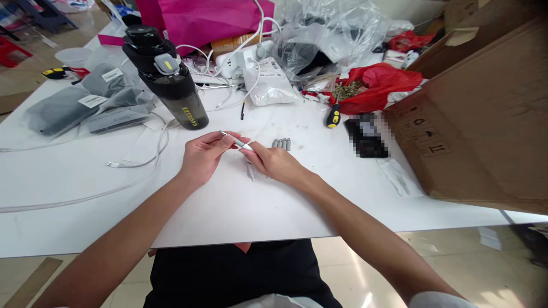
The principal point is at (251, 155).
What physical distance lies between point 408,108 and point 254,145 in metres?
0.47

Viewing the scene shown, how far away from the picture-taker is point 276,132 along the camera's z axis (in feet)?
1.26

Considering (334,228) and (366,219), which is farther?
(334,228)

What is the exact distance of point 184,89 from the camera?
25.4 cm

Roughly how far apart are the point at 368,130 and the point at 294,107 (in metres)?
0.23

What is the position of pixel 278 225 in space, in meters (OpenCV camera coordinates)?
(0.054, 0.187, 0.270)

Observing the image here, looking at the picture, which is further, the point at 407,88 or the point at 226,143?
the point at 407,88

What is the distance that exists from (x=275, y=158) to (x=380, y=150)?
363 mm

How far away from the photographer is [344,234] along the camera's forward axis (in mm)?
247

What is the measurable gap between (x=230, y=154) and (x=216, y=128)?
11.2cm

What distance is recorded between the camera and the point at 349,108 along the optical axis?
41.3 cm

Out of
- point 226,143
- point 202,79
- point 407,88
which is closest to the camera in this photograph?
point 226,143

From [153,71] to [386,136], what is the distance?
0.58m

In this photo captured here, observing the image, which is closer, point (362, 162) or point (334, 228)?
point (334, 228)

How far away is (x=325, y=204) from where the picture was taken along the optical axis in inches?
9.78

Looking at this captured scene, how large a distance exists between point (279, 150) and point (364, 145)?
11.52 inches

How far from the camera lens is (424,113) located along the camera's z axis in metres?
0.34

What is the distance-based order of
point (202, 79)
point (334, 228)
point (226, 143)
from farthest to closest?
1. point (202, 79)
2. point (334, 228)
3. point (226, 143)

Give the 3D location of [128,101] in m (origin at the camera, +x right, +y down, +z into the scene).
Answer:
(-0.318, -0.185, 0.348)

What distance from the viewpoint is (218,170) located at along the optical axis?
0.31 metres

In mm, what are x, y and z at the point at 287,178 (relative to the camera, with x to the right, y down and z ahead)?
(67, 55, 245)

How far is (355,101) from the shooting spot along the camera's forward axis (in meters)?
0.38

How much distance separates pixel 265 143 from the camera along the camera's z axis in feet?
1.19
